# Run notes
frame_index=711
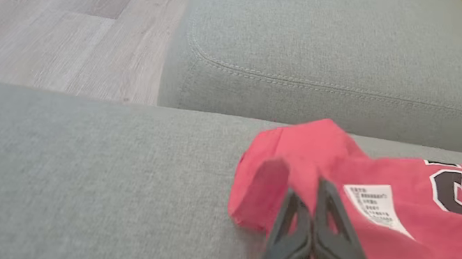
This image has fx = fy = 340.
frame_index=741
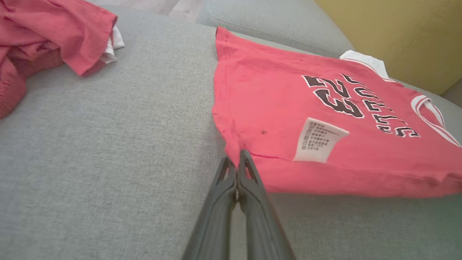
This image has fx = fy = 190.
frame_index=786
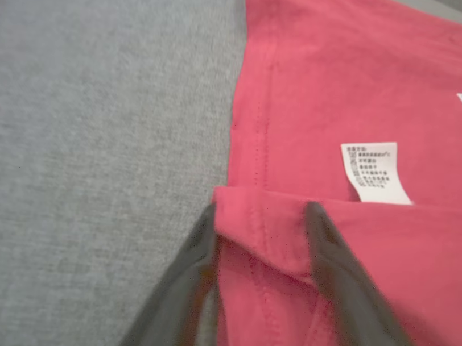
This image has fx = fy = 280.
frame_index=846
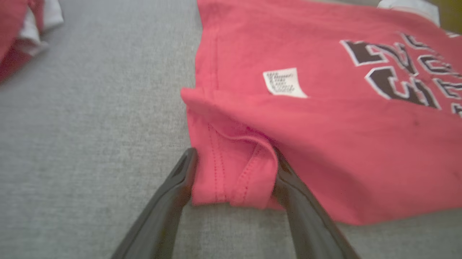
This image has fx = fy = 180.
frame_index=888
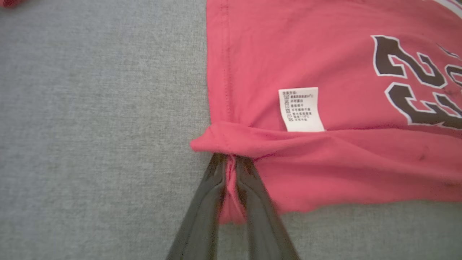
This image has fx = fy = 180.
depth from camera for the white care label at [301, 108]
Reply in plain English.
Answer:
It's roughly 0.125 m from the lens.
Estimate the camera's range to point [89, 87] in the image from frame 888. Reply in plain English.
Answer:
0.104 m, roughly.
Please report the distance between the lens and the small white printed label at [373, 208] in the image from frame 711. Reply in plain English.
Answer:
Around 0.138 m.
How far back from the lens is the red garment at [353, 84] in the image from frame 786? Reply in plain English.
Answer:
Maybe 0.143 m.
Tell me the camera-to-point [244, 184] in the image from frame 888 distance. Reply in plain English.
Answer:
The depth is 0.077 m.
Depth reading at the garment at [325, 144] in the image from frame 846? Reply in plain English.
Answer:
The camera is 0.095 m from the garment at [325, 144] in the image from frame 846.
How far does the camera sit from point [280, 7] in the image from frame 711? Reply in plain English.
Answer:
About 0.481 m from the camera.
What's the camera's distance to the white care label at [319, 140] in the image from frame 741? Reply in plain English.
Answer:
Somewhere near 0.119 m.
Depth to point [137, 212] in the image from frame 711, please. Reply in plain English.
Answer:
It's roughly 0.212 m from the lens.
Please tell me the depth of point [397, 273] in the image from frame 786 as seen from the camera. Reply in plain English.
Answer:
The depth is 0.096 m.
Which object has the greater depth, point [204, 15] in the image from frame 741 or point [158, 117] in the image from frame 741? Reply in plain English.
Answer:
Point [204, 15] in the image from frame 741 is deeper.
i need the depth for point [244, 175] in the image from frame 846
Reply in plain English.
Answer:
Approximately 0.092 m.
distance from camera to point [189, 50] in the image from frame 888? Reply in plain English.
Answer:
0.123 m from the camera.
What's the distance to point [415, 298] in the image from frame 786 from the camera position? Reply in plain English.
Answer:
The depth is 0.093 m.
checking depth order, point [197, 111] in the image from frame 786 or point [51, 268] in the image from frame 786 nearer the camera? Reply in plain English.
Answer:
The nearer one is point [51, 268] in the image from frame 786.
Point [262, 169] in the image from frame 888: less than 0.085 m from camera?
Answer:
No
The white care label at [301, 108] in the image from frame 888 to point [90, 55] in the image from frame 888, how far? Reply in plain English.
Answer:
Straight line: 0.146 m.
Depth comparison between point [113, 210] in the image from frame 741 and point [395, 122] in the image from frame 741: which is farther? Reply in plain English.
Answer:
Point [395, 122] in the image from frame 741 is farther.
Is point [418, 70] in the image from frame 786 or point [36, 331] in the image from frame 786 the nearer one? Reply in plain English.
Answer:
That's point [36, 331] in the image from frame 786.
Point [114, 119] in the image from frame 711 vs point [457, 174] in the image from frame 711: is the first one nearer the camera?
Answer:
No
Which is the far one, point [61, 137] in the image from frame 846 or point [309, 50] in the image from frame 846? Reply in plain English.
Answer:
The more distant is point [309, 50] in the image from frame 846.
